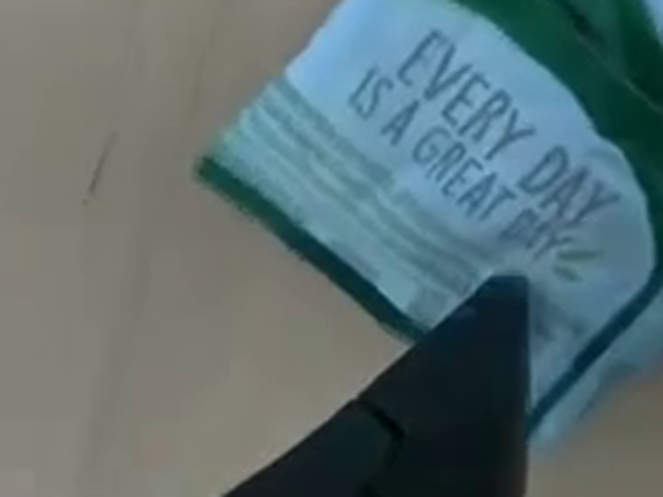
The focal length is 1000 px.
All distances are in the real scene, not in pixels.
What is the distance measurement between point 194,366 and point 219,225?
0.017 meters

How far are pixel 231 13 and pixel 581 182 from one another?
4.3 centimetres

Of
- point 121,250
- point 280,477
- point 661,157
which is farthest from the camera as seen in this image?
point 121,250

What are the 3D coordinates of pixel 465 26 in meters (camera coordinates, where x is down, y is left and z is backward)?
(-0.023, -0.014, -0.100)

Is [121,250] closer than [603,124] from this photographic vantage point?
No

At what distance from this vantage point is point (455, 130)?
0.339 ft

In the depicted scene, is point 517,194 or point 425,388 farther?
point 517,194

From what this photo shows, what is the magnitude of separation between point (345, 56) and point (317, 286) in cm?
2.7

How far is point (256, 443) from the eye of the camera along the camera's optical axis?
0.123 meters

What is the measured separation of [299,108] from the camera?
0.107 meters

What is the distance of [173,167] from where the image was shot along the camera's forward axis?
117 mm

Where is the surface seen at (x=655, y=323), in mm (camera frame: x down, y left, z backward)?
(8, -35, -105)

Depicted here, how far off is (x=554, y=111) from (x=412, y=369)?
3.5 centimetres

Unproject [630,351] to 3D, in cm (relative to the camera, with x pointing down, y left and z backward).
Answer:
(1.1, -3.3, -10.7)

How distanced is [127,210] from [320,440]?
0.187 feet

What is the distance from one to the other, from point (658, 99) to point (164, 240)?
5.8 cm

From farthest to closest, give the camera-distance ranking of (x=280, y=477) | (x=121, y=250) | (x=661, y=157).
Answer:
(x=121, y=250), (x=661, y=157), (x=280, y=477)

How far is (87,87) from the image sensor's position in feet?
0.385

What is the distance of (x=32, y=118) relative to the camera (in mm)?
120

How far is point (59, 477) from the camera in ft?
0.427

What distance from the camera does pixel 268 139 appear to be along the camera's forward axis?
109mm

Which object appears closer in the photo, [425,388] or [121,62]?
[425,388]

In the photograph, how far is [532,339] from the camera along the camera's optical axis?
108 millimetres
